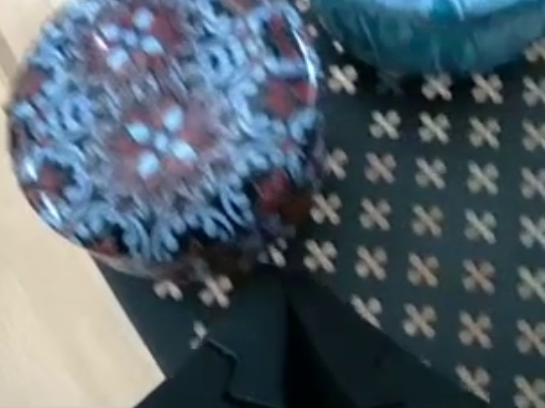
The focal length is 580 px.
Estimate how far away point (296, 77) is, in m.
0.101
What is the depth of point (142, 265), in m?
0.101
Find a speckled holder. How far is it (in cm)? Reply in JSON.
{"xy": [165, 120], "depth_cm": 10.3}
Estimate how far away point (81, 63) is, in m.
0.109
